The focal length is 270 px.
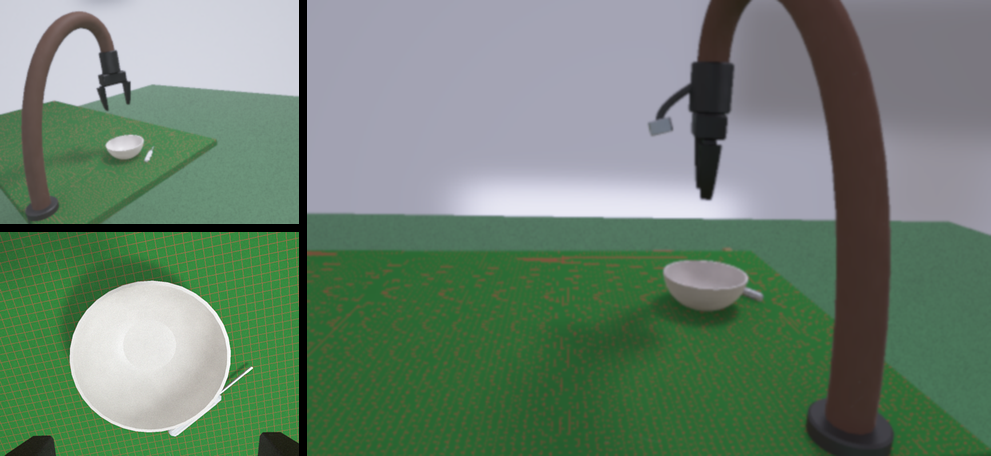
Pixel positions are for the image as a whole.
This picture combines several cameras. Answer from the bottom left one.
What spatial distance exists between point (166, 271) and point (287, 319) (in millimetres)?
145

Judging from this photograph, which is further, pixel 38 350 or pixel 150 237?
pixel 38 350

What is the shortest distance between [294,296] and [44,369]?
29.2 cm

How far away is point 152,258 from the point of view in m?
0.284

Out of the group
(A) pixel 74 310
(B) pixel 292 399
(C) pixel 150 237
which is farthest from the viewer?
(B) pixel 292 399

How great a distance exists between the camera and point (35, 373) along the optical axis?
0.319 m

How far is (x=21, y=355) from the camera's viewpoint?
31.2 cm

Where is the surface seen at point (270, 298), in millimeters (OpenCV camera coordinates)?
(132, -49, 298)

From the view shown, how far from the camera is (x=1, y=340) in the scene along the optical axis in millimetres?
306

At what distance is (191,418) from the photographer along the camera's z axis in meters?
0.274

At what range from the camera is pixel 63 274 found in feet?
0.942

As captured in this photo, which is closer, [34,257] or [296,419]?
[34,257]

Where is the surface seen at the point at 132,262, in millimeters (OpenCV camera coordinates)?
(-18, -85, 285)

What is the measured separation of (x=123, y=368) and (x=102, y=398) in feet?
0.142

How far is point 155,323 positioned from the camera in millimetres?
300

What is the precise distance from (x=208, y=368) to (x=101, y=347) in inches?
4.56

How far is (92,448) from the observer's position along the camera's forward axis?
1.147ft
